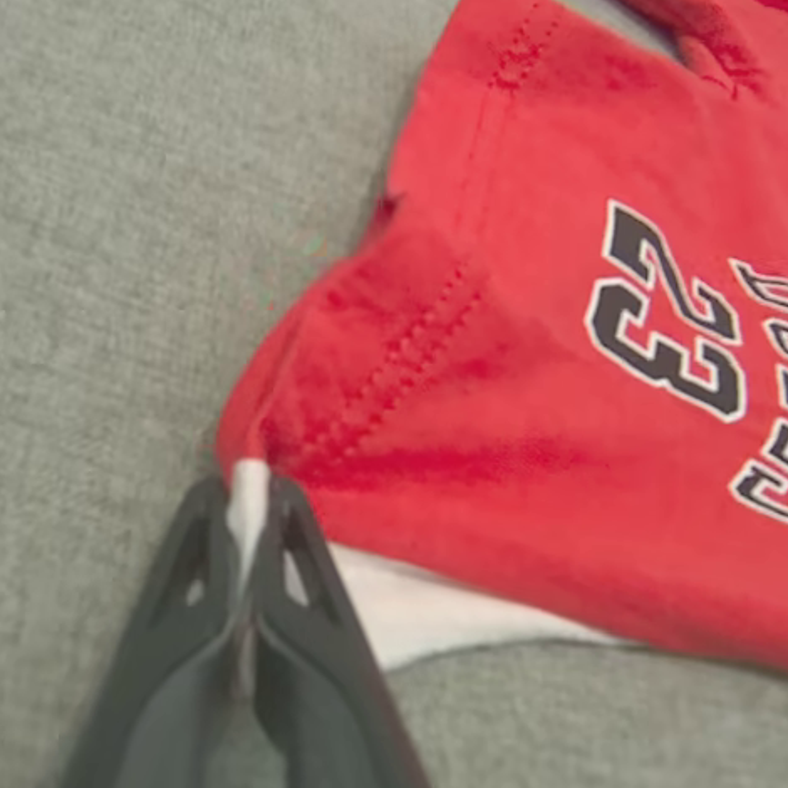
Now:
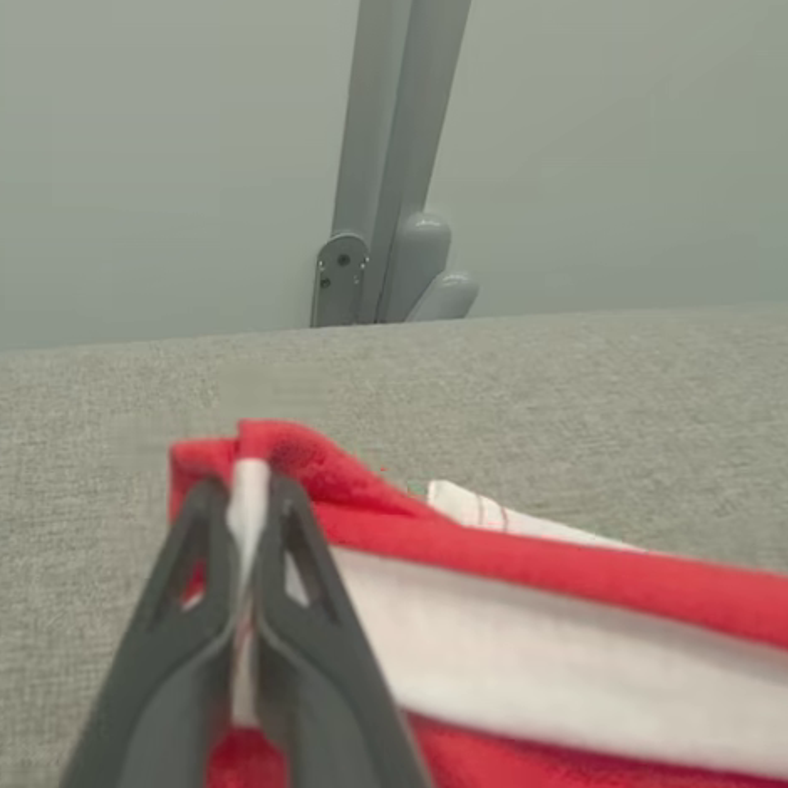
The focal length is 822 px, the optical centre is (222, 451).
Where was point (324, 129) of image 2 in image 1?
out of view
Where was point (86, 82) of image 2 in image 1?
out of view
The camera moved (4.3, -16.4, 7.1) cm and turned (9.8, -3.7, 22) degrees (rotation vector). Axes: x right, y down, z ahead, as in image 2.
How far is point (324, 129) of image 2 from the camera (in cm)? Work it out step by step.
Same point in image 1: out of view, so can't triangulate
Estimated depth ≈ 49.6 cm
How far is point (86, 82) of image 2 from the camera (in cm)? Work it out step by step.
Same point in image 1: out of view, so can't triangulate
Estimated depth ≈ 45.5 cm
